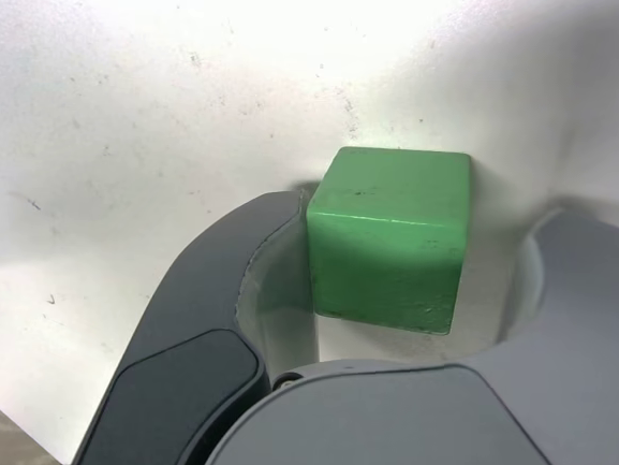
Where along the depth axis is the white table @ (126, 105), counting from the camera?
The camera is 15.4 cm from the white table @ (126, 105).
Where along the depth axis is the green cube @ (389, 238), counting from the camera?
The camera is 10.4 cm from the green cube @ (389, 238).
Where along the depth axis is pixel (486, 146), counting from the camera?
The camera is 12.6 cm from pixel (486, 146).
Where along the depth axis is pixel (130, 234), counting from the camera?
The camera is 19.5 cm from pixel (130, 234).
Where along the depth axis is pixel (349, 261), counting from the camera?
The camera is 11.1 cm from pixel (349, 261).
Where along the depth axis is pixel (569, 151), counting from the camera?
The camera is 12.0 cm from pixel (569, 151).
